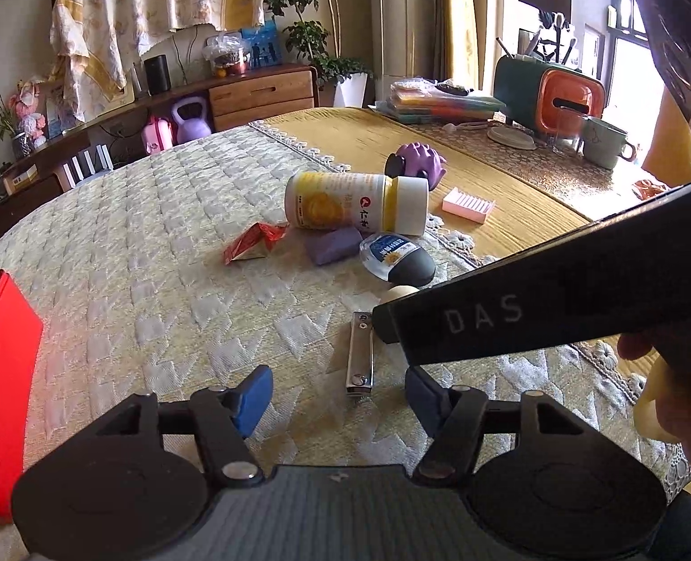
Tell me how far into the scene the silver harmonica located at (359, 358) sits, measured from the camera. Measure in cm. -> 17.1 cm
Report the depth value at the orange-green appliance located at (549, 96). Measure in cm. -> 42.8 cm
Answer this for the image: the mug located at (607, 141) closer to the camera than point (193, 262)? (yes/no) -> no
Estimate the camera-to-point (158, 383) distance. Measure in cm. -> 16.6 cm
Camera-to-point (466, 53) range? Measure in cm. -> 130.9 cm
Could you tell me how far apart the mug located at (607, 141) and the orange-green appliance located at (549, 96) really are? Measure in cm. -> 12.5 cm
